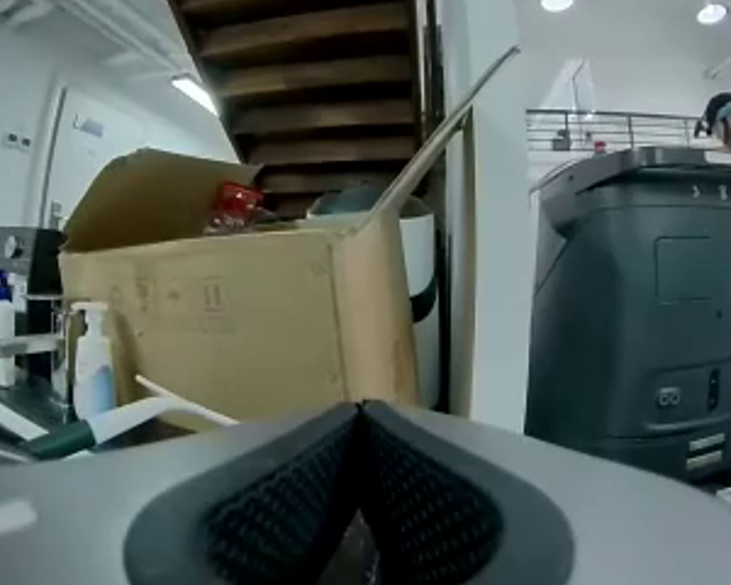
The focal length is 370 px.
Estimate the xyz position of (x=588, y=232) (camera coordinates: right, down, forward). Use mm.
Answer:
(461, -111, 690)

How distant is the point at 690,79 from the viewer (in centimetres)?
402.1

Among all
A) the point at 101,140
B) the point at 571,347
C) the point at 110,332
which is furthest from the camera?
the point at 101,140

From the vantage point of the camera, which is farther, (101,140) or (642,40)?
(642,40)

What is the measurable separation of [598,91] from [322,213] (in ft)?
17.988

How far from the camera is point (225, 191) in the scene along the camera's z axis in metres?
0.828

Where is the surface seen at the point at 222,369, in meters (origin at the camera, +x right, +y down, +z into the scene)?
(-0.175, 0.098, 0.445)

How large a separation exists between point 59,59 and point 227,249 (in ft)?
9.740

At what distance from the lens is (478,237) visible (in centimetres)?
59.5

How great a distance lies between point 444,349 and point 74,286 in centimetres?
123.7

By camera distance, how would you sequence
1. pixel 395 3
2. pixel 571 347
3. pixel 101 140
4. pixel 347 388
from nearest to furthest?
pixel 347 388, pixel 571 347, pixel 395 3, pixel 101 140

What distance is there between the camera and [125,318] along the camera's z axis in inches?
18.67

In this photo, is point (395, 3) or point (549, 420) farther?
point (395, 3)

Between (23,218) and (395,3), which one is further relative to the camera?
(23,218)

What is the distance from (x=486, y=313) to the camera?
1.965 feet

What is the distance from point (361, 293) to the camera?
1.395ft

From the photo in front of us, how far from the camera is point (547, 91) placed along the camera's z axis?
479.4 cm

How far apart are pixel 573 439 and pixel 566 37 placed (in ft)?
19.717

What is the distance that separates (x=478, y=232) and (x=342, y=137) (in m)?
1.825

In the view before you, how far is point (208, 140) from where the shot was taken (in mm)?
3666

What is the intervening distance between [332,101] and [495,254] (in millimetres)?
1763

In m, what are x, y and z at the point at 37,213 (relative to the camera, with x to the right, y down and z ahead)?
(-2.274, -0.461, 2.013)

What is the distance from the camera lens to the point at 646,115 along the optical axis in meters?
4.306
